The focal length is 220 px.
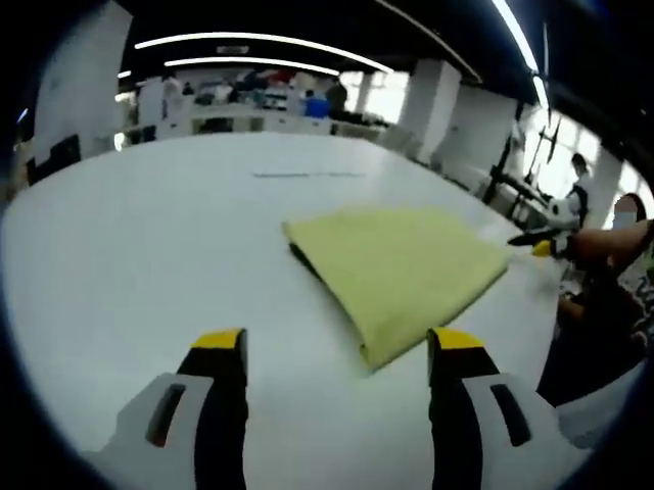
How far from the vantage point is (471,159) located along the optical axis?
372.8 centimetres

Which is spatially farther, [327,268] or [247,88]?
[247,88]

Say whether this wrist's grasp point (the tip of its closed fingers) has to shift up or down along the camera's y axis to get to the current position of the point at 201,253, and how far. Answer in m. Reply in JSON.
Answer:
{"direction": "up", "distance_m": 0.034}

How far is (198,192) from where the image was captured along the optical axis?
32.3 cm

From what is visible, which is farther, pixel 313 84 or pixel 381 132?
pixel 313 84

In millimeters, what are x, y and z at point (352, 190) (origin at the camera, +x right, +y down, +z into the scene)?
(33, -102, 447)

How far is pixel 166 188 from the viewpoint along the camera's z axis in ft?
1.034

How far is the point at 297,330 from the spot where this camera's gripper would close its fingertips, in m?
0.057

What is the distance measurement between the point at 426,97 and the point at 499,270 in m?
4.343

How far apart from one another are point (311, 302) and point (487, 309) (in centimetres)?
22.5

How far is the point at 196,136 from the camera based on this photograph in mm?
726

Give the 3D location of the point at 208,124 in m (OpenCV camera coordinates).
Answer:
(-2.645, -2.398, 3.484)

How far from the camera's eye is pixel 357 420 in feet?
0.363

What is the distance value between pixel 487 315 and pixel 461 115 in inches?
203.27

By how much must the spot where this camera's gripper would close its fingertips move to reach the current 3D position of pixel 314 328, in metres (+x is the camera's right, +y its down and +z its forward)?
(-0.016, 0.025, 0.048)

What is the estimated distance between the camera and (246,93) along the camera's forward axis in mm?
4277

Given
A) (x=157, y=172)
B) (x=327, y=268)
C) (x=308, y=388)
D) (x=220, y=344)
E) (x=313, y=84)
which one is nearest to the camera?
(x=220, y=344)

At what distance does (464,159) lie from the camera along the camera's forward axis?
3.852 m

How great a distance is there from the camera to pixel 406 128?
12.655ft

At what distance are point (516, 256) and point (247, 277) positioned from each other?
53.3 cm

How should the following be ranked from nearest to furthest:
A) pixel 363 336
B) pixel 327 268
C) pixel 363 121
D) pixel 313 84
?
pixel 363 336
pixel 327 268
pixel 363 121
pixel 313 84

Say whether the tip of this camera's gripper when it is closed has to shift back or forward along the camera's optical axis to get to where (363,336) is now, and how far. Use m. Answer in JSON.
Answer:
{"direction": "forward", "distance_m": 0.038}

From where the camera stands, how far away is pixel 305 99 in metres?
2.325

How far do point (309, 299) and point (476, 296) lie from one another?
0.711 ft

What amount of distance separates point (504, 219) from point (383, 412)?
747mm

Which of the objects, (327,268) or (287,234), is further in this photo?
(287,234)

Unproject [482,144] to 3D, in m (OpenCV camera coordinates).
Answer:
(3.054, -1.973, 3.442)
